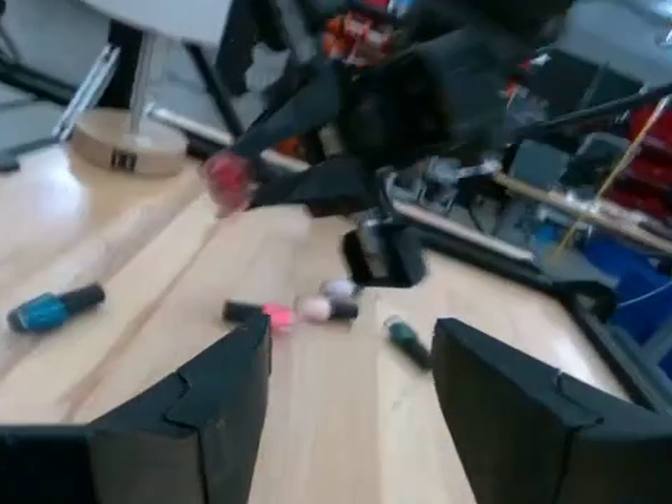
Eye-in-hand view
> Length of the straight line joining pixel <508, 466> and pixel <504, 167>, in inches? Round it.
The estimated distance from pixel <504, 167> to pixel <508, 466> is 92 in.
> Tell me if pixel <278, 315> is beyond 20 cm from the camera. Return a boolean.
True
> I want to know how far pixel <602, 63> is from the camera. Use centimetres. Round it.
Along the camera's viewing axis, pixel <602, 63> is 450 cm out.
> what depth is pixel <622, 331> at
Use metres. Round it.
The camera is separated from pixel <622, 331> by 3.19 m.
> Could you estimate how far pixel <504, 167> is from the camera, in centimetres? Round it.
Relative to the camera, pixel <504, 167> sits at a depth of 223 cm.
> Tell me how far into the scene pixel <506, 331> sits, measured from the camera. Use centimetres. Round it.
From the lens, pixel <506, 331> is about 56 cm away.
